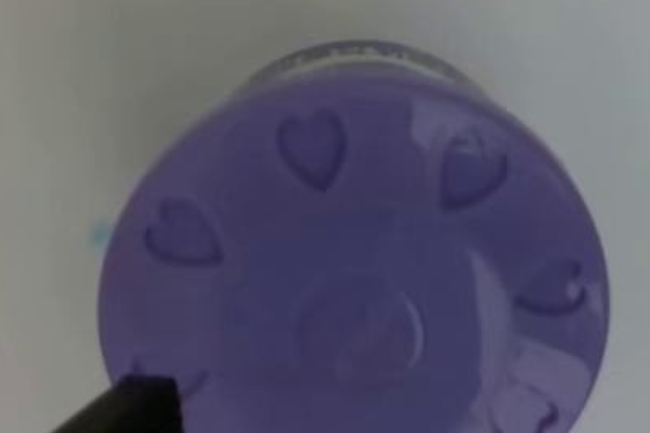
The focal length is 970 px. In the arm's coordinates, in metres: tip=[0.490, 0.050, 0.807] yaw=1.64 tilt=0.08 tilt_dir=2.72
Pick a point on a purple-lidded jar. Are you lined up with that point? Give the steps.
Purple-lidded jar: pixel (356, 316)
Going straight down, the gripper lands at: (482, 352)
Gap right in the image ≈ -0.017 m
Gap up in the image ≈ 0.006 m
Image right, in the arm's axes = (cos(yaw), sin(yaw)) = (cos(1.64), sin(1.64)) = (-0.069, 0.998)
Image up, in the arm's axes = (-sin(yaw), cos(yaw)) = (-0.998, -0.069)
Move = gap right · image right + gap up · image up = -0.017 · (-0.069, 0.998) + 0.006 · (-0.998, -0.069) = (-0.005, -0.017) m
Target = tip + move = (0.490, 0.050) + (-0.005, -0.017) = (0.485, 0.033) m
Length of the move = √((-0.005)² + (-0.017)²) = 0.018 m
Lined up (within 0.02 m)? 0.018 < 0.02, so yes
